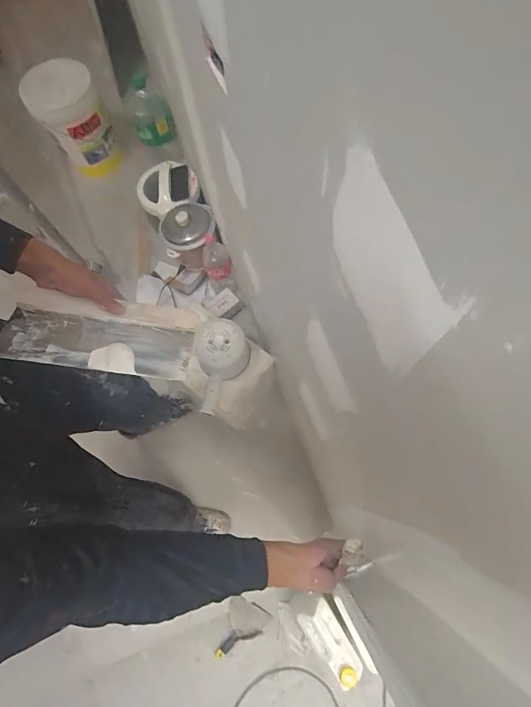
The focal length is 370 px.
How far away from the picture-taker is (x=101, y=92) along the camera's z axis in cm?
192.4

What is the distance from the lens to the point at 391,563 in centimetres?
71.7

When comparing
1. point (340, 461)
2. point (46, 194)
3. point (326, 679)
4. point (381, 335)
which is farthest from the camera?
point (46, 194)

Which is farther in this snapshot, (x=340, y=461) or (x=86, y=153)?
(x=86, y=153)

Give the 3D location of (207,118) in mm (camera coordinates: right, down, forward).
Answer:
(-133, -538, 846)

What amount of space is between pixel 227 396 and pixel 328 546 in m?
0.58

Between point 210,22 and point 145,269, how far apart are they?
1.43 m

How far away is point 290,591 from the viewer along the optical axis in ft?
3.97

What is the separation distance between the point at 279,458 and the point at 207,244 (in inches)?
33.24

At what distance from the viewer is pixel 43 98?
59.58 inches

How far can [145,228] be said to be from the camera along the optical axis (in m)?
1.77

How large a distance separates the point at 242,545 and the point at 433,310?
1.581 ft

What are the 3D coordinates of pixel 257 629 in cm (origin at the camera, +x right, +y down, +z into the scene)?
(-2.7, 87.6, 117.0)

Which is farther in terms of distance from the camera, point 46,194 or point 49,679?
point 46,194

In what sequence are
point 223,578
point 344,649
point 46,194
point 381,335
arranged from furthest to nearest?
point 46,194 > point 344,649 > point 223,578 > point 381,335

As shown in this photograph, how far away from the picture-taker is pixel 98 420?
92.4cm

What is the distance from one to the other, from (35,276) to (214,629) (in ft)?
3.88

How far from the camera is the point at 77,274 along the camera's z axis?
0.51 m

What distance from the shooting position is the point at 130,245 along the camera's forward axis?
1774 millimetres

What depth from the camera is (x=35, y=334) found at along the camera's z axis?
0.48 metres

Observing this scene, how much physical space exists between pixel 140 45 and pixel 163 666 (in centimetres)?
260.3

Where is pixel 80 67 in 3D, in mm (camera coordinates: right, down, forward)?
(-778, -1205, 1553)

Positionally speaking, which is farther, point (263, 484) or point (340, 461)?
point (263, 484)
